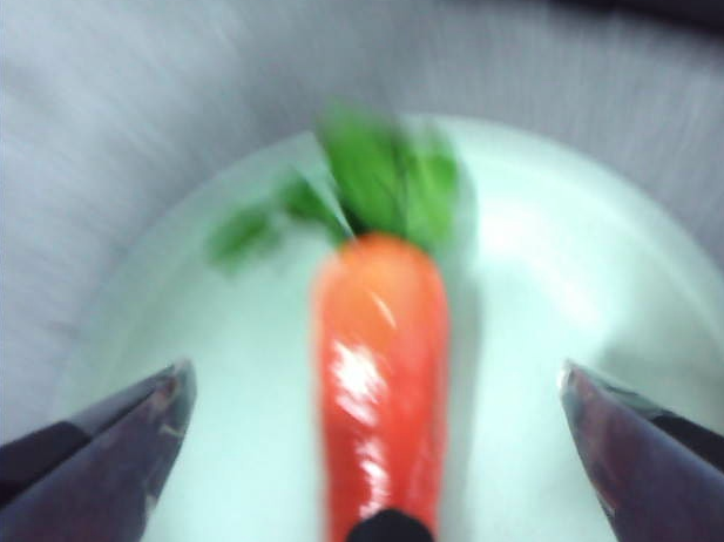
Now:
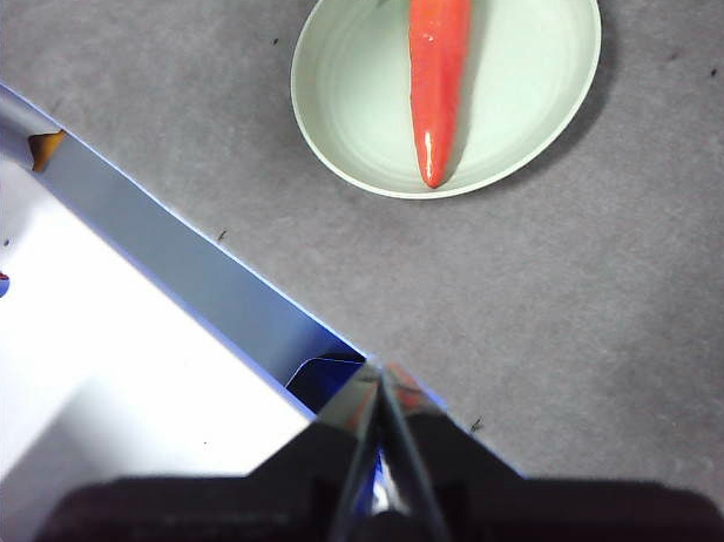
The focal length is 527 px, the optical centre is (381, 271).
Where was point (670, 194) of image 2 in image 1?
out of view
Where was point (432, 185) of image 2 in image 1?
out of view
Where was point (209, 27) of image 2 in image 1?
out of view
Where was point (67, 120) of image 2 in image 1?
out of view
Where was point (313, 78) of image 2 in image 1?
hidden
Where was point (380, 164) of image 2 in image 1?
out of view
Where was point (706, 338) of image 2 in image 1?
out of view
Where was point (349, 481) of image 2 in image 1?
on the gripper
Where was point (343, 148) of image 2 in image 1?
out of view
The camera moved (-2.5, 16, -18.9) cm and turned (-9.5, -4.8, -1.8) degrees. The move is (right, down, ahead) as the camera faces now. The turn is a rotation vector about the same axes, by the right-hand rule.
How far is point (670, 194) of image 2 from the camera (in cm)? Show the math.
Match in image 1: out of view, so can't triangulate
Depth by eye ~ 29.8 cm
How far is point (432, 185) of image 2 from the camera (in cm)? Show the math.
Match in image 1: out of view, so can't triangulate
Depth by eye ~ 32.9 cm
